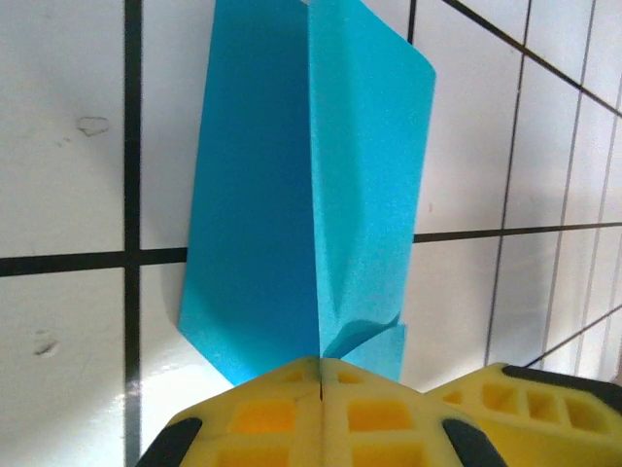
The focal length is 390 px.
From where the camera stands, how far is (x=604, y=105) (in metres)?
0.311

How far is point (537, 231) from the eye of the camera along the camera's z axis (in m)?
0.256

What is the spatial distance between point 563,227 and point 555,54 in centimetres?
12.4

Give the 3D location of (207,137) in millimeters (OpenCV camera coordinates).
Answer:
(-26, -25, 100)

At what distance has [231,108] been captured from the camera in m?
0.101

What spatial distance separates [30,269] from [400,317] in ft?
0.439

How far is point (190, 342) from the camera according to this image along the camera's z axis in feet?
0.348

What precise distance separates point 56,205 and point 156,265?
1.02 inches

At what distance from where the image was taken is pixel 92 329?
0.089 meters

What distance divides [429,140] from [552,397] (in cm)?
10.4

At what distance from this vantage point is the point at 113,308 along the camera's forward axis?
0.091m

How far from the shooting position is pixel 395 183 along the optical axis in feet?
0.473

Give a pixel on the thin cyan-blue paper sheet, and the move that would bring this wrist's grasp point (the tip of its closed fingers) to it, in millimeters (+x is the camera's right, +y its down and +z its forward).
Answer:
[293,196], offset (-6, -46, 17)

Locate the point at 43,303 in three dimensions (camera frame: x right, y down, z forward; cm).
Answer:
(-5.7, 1.4, 8.2)

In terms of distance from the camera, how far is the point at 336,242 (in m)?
0.123

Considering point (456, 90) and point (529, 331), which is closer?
point (456, 90)

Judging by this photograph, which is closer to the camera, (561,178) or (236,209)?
(236,209)

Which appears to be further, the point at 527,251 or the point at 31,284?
the point at 527,251
